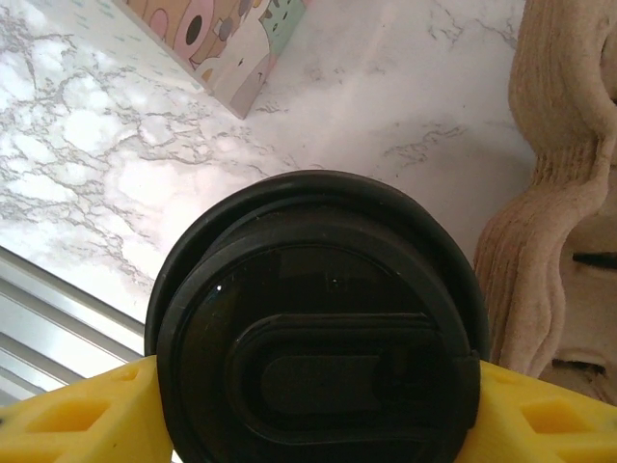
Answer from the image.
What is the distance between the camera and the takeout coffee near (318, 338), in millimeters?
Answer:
80 millimeters.
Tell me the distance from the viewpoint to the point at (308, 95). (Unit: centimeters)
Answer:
20.0 centimeters.
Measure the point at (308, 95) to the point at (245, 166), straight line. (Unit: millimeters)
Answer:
50 millimeters.
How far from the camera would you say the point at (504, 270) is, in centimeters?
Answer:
13.1 centimeters.
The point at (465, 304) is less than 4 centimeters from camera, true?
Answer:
Nope.
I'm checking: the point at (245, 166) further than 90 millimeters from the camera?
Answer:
Yep.
